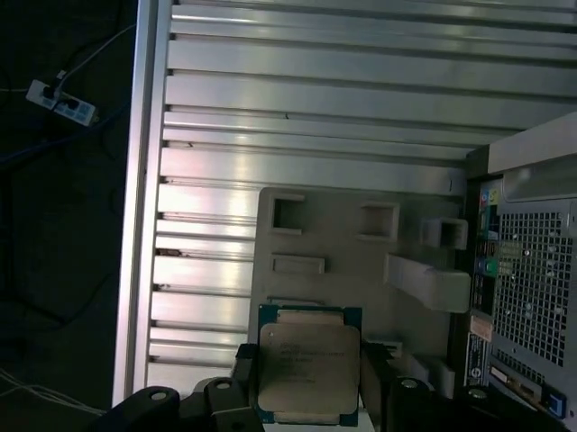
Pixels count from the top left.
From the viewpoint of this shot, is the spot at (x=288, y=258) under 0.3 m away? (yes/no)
no
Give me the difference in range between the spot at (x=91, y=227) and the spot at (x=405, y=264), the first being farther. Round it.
0.89 m
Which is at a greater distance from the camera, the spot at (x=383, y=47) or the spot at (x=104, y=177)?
the spot at (x=104, y=177)
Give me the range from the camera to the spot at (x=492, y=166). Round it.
0.33 m
